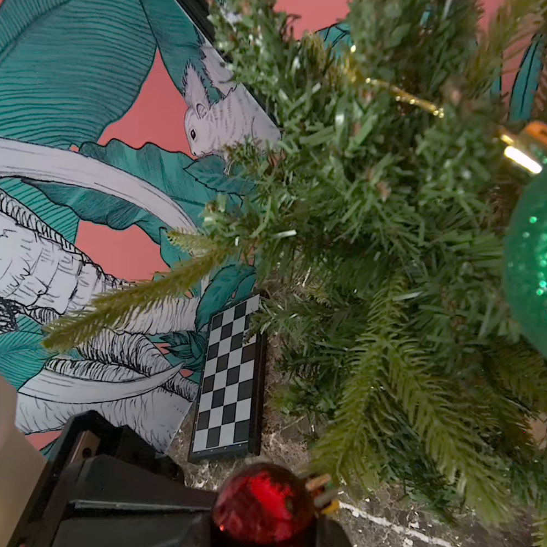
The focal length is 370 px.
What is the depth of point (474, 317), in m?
0.134
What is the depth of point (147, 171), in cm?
64.4
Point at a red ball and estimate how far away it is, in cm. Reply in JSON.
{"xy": [264, 517], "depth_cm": 8.8}
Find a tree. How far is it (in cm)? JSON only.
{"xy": [407, 354], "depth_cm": 16.0}
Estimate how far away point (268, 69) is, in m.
0.139
